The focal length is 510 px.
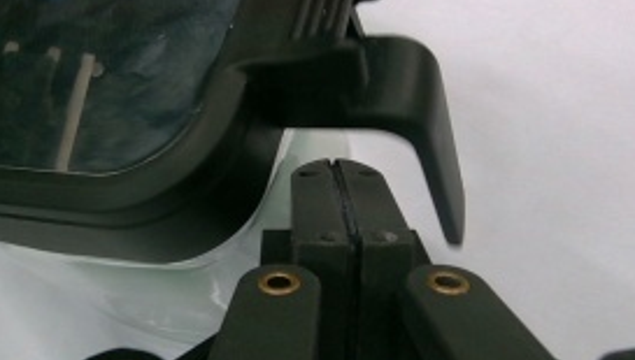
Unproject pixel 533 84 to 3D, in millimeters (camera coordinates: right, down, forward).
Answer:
(72, -32, 171)

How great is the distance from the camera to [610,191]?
0.483 feet

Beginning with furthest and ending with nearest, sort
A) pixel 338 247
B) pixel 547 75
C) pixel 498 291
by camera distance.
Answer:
1. pixel 547 75
2. pixel 498 291
3. pixel 338 247

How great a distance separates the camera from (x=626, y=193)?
14.6cm

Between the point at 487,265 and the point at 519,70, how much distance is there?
0.239 feet

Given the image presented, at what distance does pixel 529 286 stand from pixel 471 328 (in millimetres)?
85

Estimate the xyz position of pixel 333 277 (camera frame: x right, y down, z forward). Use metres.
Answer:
(0.002, 0.014, 0.076)

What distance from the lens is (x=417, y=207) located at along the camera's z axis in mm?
155

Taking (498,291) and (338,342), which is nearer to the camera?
(338,342)

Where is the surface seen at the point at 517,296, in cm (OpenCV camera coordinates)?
(5.3, 3.1, 13.6)

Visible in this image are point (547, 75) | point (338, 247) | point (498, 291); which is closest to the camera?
point (338, 247)

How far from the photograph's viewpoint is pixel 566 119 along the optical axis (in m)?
0.16

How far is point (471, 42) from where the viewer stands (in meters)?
0.19

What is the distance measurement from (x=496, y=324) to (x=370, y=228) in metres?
0.02

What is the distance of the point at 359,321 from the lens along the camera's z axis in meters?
0.08

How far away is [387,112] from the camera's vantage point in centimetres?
9.7

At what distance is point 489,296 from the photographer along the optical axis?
0.226ft

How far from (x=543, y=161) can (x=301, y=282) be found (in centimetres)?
11.3

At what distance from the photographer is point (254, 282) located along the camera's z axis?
0.07m

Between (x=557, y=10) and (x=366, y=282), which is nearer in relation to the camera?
(x=366, y=282)

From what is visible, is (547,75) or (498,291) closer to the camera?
(498,291)

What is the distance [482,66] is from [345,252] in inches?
5.01

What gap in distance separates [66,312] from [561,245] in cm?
14.9
